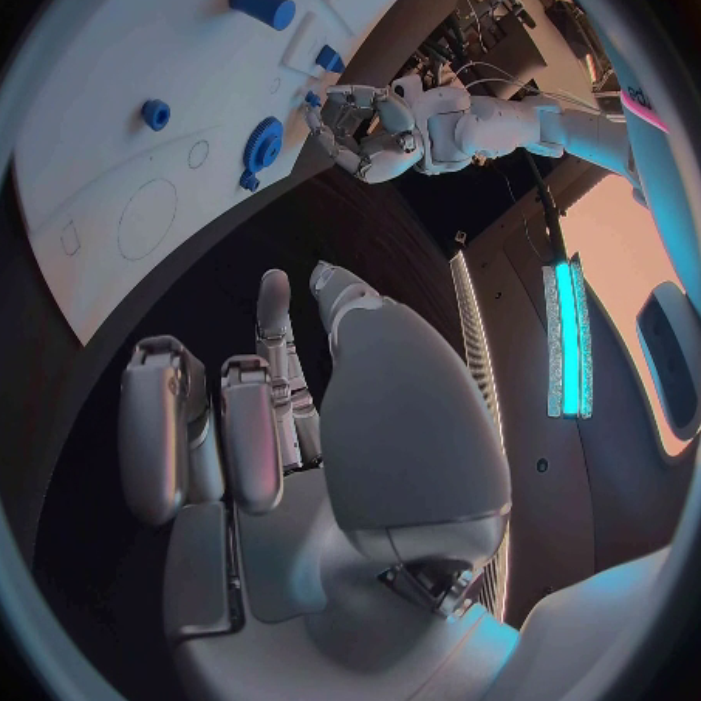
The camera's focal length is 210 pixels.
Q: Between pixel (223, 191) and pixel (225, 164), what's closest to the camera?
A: pixel (225, 164)
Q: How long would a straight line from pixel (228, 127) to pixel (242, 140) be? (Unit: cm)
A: 2.9
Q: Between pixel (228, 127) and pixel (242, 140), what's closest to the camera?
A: pixel (228, 127)
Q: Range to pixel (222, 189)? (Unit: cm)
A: 18.0
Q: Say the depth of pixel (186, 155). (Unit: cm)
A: 10.9
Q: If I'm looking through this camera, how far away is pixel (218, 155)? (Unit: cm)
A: 14.4
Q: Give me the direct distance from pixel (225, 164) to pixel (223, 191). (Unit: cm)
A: 3.0
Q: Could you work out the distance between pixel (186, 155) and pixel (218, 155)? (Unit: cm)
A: 4.3
